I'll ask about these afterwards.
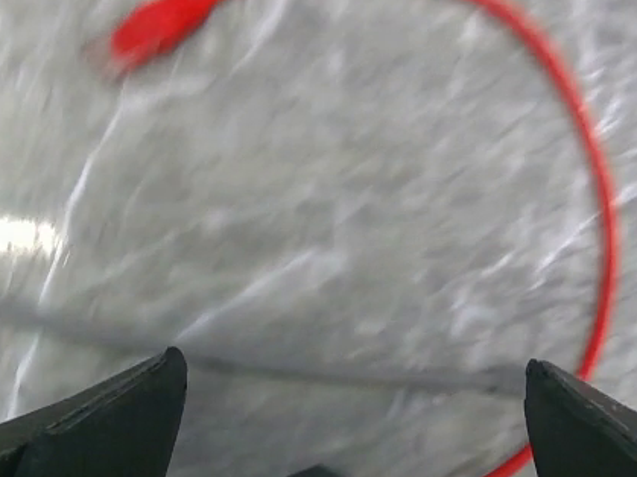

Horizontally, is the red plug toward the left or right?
left
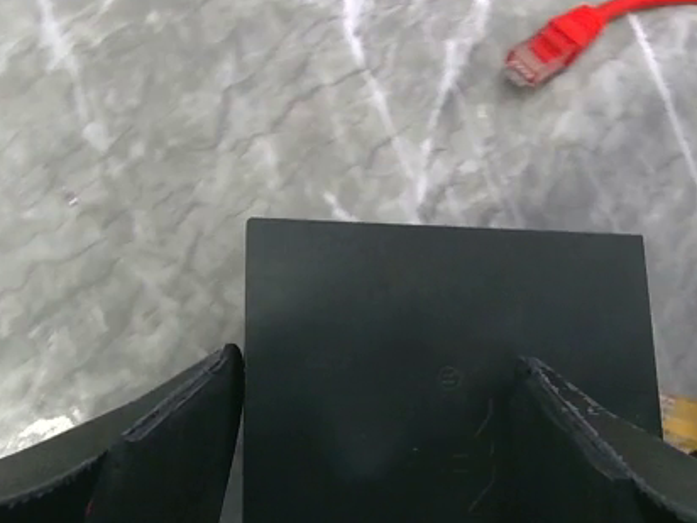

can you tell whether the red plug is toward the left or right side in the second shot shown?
right
